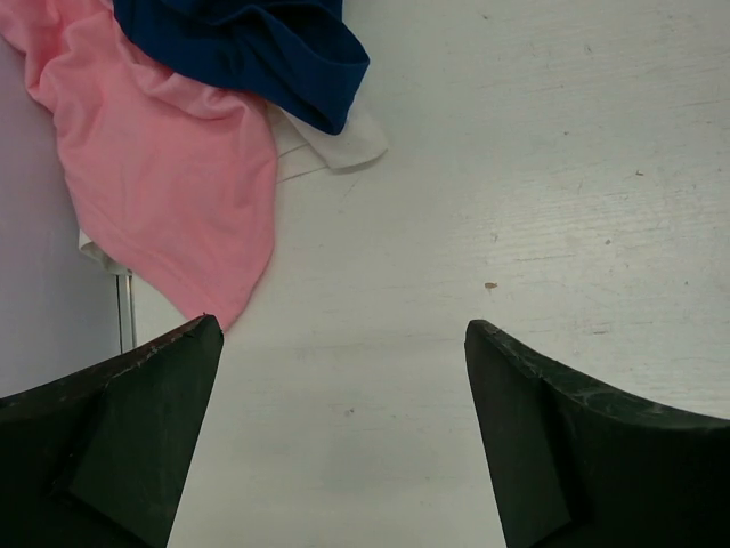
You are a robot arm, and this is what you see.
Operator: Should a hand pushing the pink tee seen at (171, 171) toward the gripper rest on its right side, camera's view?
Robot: no
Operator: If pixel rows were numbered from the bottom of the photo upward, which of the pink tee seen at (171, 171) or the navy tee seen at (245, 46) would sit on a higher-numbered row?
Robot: the navy tee
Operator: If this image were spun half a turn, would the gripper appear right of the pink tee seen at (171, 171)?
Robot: no
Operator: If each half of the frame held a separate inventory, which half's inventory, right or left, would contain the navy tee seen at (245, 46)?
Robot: left
